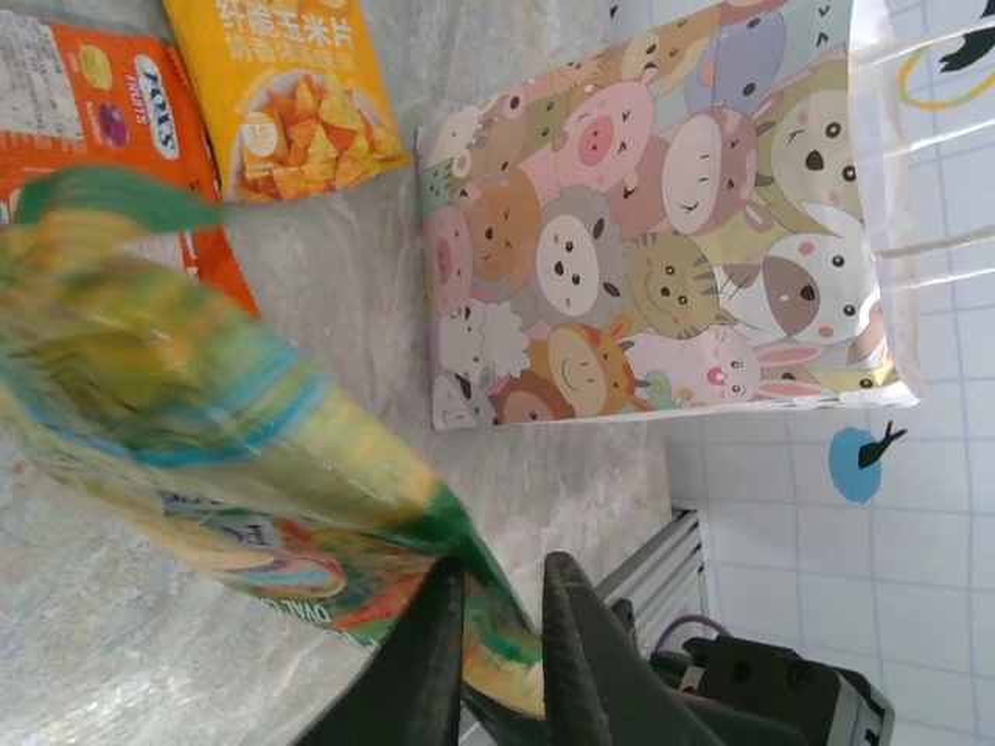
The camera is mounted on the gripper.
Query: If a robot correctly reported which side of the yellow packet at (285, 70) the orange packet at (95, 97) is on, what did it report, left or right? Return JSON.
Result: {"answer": "left"}
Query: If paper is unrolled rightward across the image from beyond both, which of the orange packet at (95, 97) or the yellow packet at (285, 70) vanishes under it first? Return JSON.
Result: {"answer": "the orange packet"}
